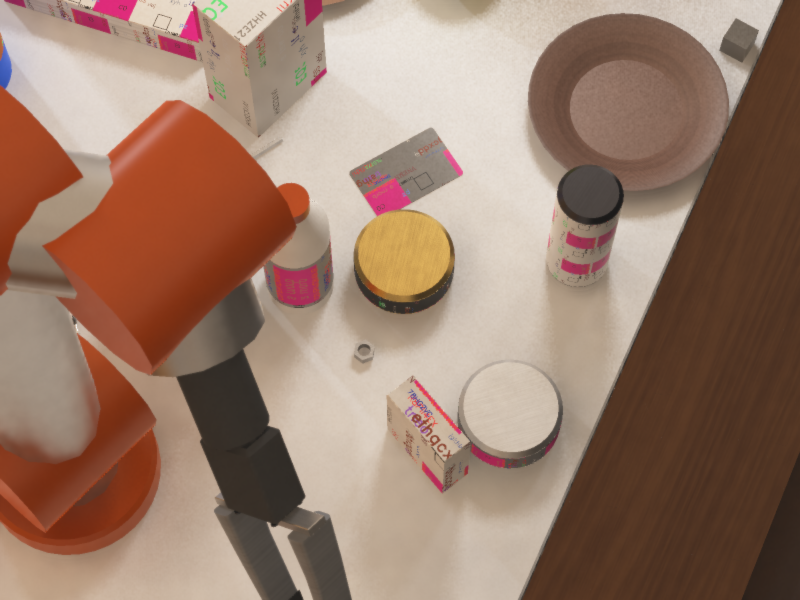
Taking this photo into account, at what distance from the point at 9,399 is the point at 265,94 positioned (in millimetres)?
462

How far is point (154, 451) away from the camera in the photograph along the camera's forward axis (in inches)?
61.55

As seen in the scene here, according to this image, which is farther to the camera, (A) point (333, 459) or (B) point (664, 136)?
(B) point (664, 136)

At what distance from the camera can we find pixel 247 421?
3.833 feet

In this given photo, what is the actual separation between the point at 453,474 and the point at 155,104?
17.22 inches

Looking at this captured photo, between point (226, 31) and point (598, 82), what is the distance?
0.353 meters

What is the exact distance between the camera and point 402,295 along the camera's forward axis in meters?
1.613

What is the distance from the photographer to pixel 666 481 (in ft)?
7.696

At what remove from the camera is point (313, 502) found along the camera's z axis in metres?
1.581

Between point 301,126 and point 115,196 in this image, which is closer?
point 115,196

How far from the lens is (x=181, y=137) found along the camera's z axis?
42.88 inches

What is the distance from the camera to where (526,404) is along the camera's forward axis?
1.576 meters

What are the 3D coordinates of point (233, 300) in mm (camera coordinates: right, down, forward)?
(-96, 0, 1118)

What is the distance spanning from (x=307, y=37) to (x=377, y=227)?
0.172 meters

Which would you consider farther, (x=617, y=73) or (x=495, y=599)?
(x=617, y=73)

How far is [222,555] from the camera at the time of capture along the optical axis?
1564mm

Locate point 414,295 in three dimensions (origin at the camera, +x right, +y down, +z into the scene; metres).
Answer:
(0.012, -0.004, 1.614)
